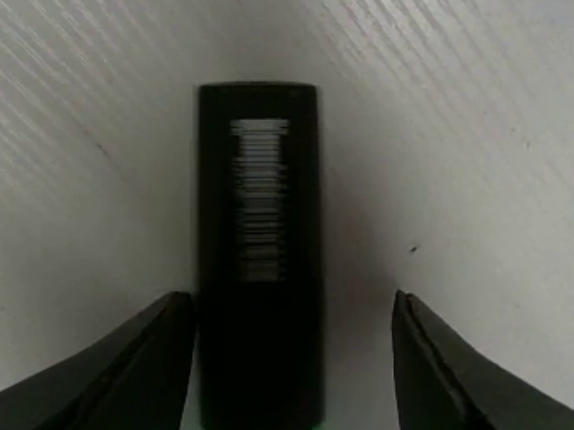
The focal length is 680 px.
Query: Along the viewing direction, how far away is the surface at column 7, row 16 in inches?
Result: 5.2
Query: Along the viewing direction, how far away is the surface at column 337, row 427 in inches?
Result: 6.3
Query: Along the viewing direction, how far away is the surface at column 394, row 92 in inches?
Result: 5.5
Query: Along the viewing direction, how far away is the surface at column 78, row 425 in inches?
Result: 3.2
